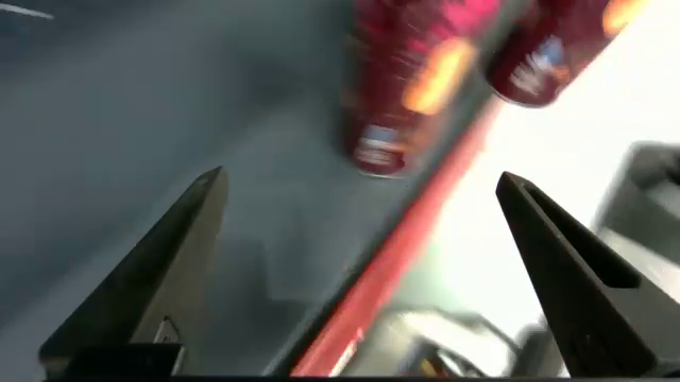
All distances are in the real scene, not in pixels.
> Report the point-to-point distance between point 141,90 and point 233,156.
That's roughly 91 mm.
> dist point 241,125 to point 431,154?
roughly 143 mm
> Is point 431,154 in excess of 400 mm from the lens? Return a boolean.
False
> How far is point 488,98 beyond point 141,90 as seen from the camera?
Around 60 mm, I think.
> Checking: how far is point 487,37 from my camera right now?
345 mm, roughly.
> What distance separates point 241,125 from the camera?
Around 251 mm.
